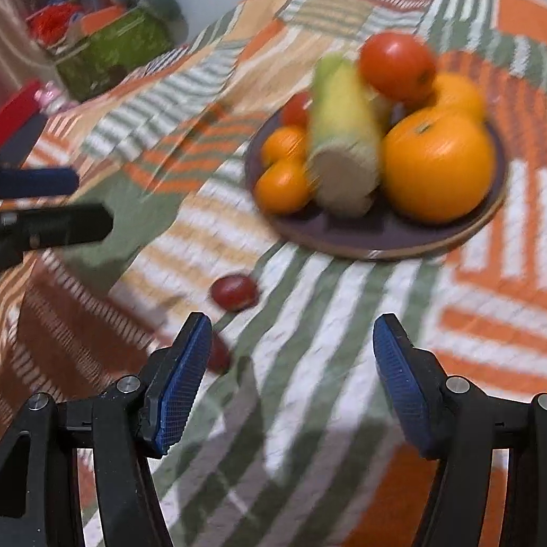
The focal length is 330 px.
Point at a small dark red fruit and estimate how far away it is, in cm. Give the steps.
Location: (234, 292)
Opposite edges: (213, 300), (256, 285)
Apparent size = sqrt((256 - 213)^2 + (300 - 285)^2) = 46 px
True size: about 2.5 cm
Depth = focal length * true size / apparent size = 330 * 2.5 / 46 = 17.9 cm
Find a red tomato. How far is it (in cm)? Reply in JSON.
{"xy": [395, 63], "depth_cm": 15.3}
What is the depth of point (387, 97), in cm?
16.7
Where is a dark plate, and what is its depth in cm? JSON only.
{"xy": [380, 235], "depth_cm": 17.8}
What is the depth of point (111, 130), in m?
0.323
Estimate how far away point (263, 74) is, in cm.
32.2
